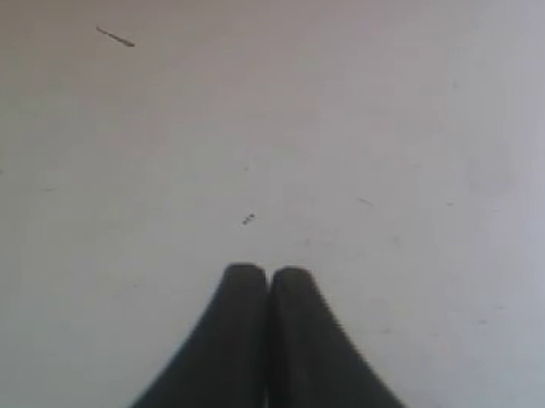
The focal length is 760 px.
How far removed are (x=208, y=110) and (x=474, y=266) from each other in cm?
15.9

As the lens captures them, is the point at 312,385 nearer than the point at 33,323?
Yes

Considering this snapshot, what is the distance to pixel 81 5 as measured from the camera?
492 mm

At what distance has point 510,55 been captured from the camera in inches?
17.01

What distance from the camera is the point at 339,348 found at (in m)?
0.099

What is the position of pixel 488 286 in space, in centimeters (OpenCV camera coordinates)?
(8.5, 3.2, 30.9)

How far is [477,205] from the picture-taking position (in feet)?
1.126

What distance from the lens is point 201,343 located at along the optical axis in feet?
0.311

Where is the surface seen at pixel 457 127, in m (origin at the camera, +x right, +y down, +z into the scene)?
(0.093, -0.038, 0.384)

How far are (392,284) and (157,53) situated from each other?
21.2 centimetres

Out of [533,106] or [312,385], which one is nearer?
[312,385]

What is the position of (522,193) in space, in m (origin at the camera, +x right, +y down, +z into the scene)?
(0.112, -0.005, 0.348)

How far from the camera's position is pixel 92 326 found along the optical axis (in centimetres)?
29.8

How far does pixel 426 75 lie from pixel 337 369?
0.350m

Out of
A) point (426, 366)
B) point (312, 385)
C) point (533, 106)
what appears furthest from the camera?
point (533, 106)

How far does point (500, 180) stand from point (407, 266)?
0.234 ft

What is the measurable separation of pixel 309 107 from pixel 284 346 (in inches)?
12.27

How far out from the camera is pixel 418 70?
423 millimetres

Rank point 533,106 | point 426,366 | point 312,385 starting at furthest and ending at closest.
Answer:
point 533,106
point 426,366
point 312,385

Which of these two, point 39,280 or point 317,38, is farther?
point 317,38

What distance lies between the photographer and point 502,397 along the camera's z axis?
0.892ft

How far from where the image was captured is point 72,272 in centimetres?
31.9

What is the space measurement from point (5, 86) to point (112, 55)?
6.2 centimetres
